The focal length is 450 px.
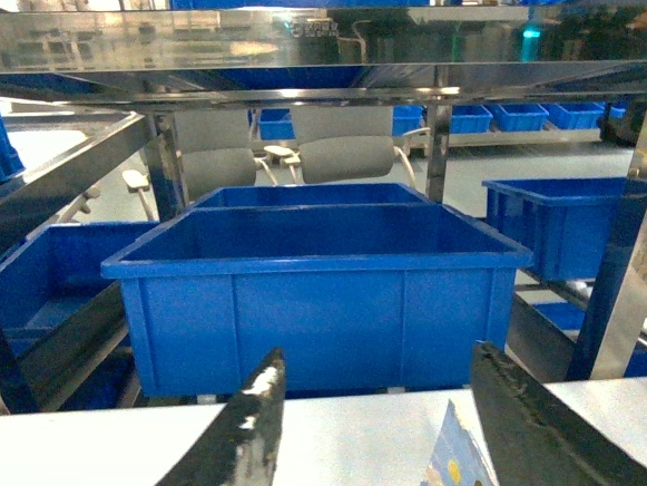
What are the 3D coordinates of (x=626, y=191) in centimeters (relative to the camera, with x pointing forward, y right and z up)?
(39.6, 27.4, 4.7)

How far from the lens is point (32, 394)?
49.6 centimetres

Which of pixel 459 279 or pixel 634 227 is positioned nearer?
pixel 634 227

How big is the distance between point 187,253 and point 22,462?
383 mm

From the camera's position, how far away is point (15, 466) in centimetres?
39.1

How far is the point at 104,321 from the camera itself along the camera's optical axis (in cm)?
72.6

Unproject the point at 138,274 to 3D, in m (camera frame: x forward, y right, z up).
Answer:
(0.479, -0.193, -0.034)

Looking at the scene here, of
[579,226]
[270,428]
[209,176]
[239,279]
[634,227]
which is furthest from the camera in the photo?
[209,176]

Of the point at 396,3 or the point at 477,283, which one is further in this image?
the point at 396,3

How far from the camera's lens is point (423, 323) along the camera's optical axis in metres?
0.507

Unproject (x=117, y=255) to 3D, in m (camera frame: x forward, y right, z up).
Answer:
(0.509, -0.228, -0.015)

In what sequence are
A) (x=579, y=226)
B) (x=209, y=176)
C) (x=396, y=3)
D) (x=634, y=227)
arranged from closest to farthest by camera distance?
(x=634, y=227), (x=396, y=3), (x=579, y=226), (x=209, y=176)

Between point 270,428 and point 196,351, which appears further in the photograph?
point 196,351

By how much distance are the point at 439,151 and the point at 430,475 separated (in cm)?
88.9

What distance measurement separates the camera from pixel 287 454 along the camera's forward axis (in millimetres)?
394

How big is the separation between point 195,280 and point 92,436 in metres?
0.174

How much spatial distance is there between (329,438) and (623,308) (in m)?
0.308

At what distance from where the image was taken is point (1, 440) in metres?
0.414

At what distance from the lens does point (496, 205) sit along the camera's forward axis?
3.506ft

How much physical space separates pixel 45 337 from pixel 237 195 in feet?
1.943

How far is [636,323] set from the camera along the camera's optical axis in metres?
0.429

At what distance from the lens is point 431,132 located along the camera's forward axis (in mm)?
1063

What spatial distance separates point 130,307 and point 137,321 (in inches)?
0.70
